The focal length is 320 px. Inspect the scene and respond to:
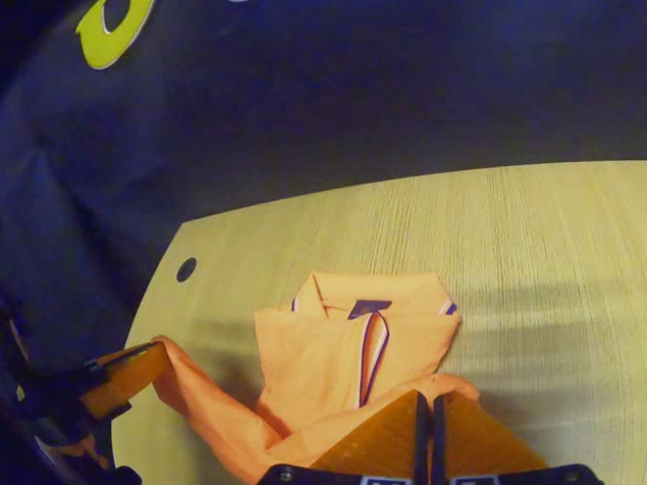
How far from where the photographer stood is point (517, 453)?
0.217ft

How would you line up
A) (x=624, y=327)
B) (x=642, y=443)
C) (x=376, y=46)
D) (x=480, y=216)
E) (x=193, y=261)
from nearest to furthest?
(x=642, y=443) → (x=624, y=327) → (x=376, y=46) → (x=480, y=216) → (x=193, y=261)

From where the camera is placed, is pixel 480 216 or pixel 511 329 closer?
pixel 511 329

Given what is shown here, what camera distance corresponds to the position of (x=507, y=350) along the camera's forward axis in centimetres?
23.5

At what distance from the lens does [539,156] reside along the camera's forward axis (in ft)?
1.130

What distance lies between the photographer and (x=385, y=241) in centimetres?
40.2

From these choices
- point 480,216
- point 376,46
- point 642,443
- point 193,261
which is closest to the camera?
point 642,443

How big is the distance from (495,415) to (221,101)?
1.611ft

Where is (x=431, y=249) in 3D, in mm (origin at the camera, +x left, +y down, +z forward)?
(-127, 10, 357)

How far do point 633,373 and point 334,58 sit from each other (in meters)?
0.461

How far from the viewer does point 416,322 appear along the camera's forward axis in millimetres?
293

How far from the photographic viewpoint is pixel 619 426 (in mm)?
127

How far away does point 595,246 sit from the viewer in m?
0.246

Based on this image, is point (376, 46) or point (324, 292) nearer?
point (376, 46)

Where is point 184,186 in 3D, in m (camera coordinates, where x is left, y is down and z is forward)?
(0.254, -0.110, 0.512)

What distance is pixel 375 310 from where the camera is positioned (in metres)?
0.326

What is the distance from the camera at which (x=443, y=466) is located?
0.228 ft

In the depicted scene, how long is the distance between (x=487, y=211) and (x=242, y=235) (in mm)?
413

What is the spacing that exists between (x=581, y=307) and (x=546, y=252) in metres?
0.085

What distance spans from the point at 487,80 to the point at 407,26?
0.113m

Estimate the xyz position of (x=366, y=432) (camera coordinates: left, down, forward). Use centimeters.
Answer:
(-1.0, 8.0, 9.8)

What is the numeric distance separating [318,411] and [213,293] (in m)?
0.298

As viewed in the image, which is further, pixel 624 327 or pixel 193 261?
pixel 193 261
